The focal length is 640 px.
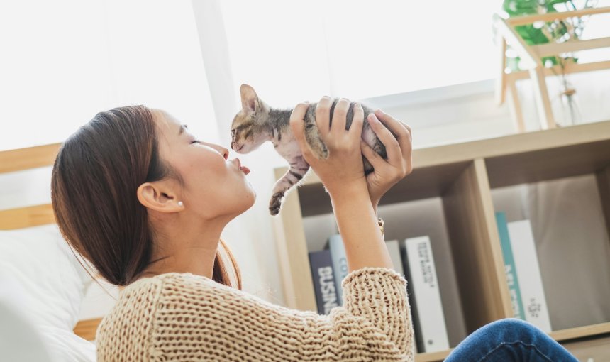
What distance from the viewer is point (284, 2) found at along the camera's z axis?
65.9 inches

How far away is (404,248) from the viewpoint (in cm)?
150

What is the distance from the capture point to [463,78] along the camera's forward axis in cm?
189

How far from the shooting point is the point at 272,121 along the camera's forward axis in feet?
3.29

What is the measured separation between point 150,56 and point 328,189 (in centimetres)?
89

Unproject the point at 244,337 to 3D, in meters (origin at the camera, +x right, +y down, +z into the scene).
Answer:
(-0.07, 0.17, 0.70)

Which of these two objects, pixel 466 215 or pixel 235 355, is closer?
pixel 235 355

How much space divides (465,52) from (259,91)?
2.19 feet

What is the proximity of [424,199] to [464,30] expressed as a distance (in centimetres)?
53

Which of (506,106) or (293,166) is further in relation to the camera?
(506,106)

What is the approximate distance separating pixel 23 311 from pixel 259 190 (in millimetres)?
882

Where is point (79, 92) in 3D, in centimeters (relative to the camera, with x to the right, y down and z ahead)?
(-57, -22, 161)

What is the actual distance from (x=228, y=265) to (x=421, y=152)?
1.56 feet

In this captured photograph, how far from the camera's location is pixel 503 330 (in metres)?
0.87

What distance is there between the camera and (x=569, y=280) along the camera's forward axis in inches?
68.7

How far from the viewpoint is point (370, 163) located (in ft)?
2.98

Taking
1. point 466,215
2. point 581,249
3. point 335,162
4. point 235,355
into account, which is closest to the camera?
point 235,355

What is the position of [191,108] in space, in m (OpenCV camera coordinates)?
(-0.28, -0.18, 1.59)

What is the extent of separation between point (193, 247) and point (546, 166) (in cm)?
102

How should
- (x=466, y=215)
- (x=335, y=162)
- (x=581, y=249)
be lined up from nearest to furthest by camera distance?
(x=335, y=162) < (x=466, y=215) < (x=581, y=249)

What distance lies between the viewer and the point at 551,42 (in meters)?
1.72

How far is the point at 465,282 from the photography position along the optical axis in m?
1.61

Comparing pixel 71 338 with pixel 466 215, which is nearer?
pixel 71 338
